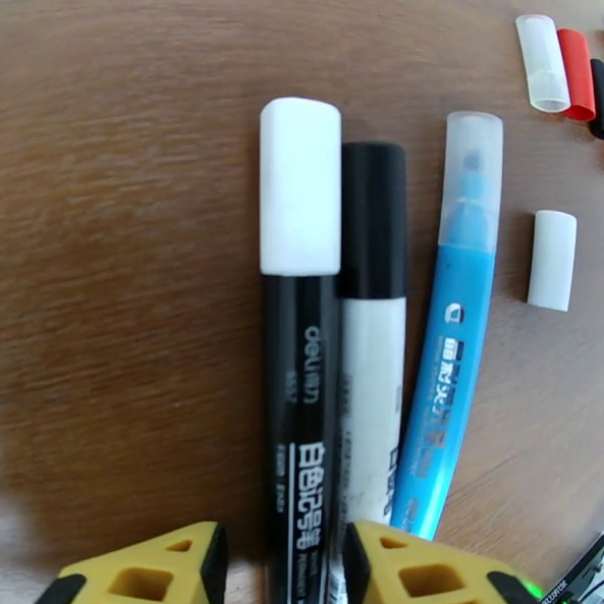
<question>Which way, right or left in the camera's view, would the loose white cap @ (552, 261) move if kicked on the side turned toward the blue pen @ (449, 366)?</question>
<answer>right</answer>
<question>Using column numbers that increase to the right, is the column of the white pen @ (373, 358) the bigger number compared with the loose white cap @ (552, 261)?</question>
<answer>no</answer>
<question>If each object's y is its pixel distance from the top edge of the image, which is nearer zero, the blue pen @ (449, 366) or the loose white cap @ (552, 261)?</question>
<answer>the loose white cap</answer>
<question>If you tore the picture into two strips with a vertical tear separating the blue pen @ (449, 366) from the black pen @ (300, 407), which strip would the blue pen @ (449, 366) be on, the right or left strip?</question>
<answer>right</answer>
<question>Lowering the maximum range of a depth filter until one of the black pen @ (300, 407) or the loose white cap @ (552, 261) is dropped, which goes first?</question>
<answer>the loose white cap</answer>
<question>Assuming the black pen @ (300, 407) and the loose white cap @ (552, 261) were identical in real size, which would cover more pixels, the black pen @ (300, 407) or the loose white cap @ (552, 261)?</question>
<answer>the black pen</answer>
